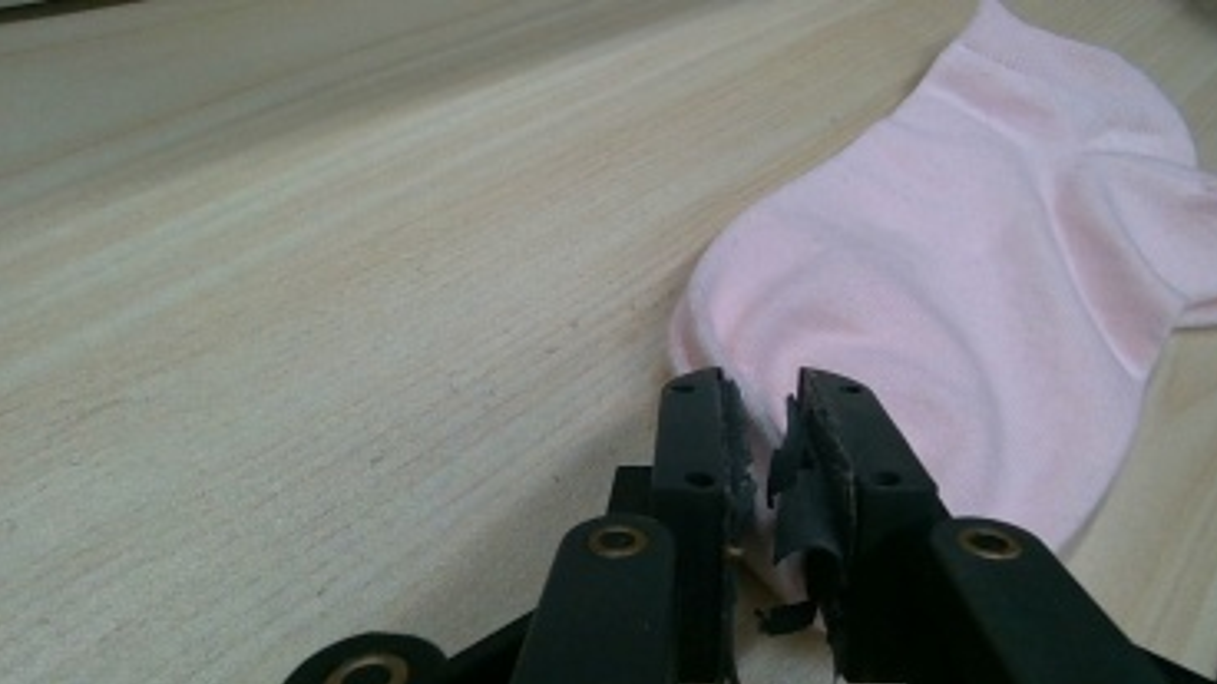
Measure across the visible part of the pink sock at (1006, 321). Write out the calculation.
Actual size ~ 7.7 cm
Endpoints: (840, 155), (1125, 440)
Size in pixels = sqrt((1125 - 840)**2 + (440 - 155)**2) = 403 px
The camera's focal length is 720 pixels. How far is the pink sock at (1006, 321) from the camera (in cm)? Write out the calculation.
Distance = focal length * actual size / size in pixels = 720 * 7.7 / 403 = 13.8 cm
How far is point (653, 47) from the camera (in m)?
0.167
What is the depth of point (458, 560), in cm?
9.7
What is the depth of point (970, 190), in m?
0.155
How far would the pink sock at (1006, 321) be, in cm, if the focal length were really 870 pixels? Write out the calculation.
Distance = focal length * actual size / size in pixels = 870 * 7.7 / 403 = 16.6 cm
